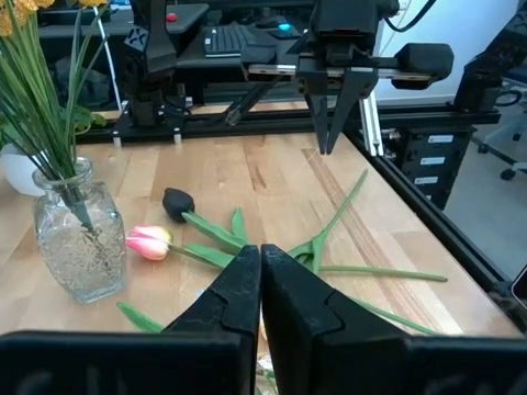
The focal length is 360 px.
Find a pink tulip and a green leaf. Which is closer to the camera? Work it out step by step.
Pink tulip: pixel (148, 240), depth: about 36.2 cm
Green leaf: pixel (145, 324), depth: about 27.9 cm
Comparison: 27.9 < 36.2
Closer: green leaf
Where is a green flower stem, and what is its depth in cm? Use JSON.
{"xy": [336, 269], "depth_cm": 35.4}
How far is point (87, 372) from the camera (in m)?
0.037
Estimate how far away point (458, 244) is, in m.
0.376
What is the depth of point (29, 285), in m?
0.353
